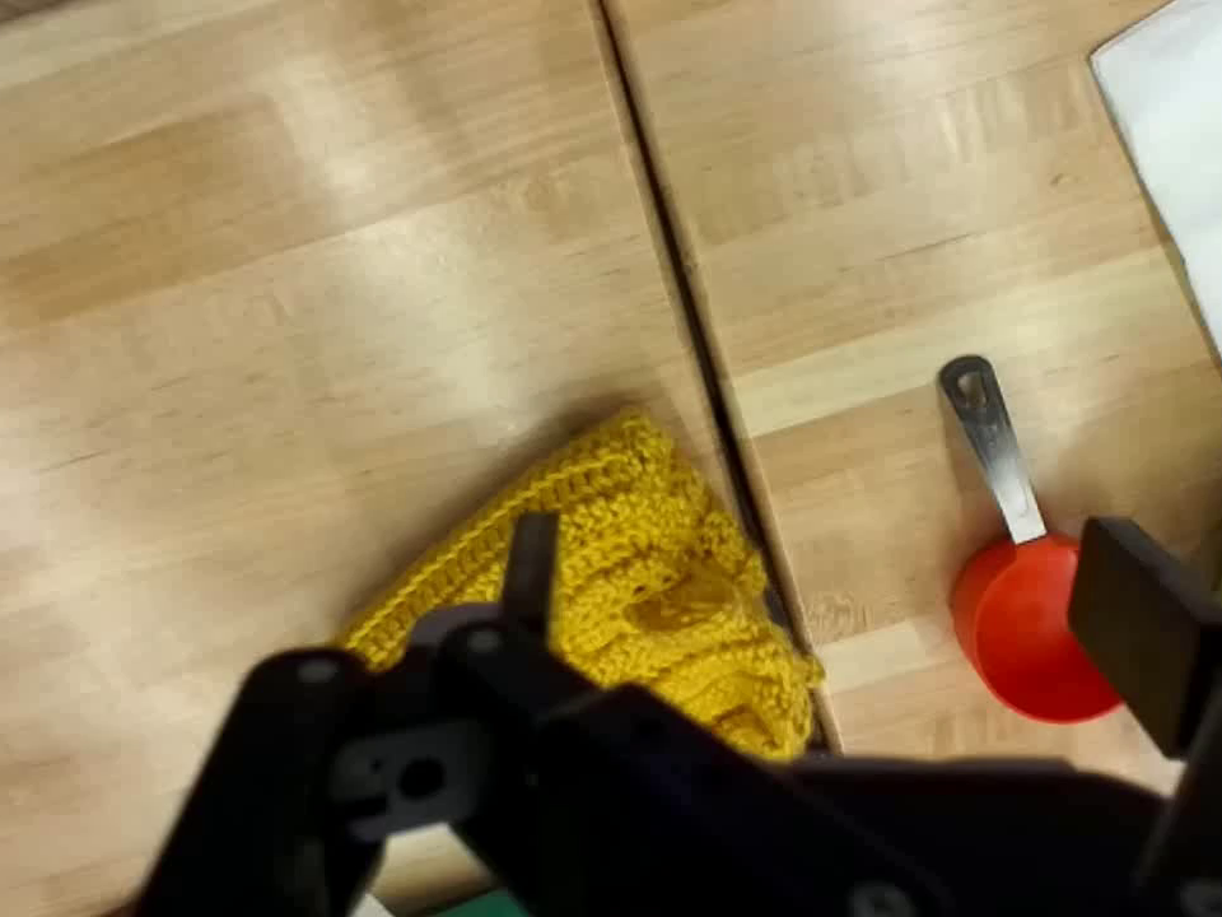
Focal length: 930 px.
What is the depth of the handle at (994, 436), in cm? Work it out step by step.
Physical size ≈ 8.3 cm
Opposite edges: (957, 358), (1041, 536)
Size in the image = √((1041 − 957)² + (536 − 358)²) = 197 px
Distance = focal length × physical size ÷ size in the image = 930 × 8.3 ÷ 197 = 39.2 cm
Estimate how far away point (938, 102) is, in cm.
33.6
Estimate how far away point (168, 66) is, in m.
0.32
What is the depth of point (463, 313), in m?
0.35
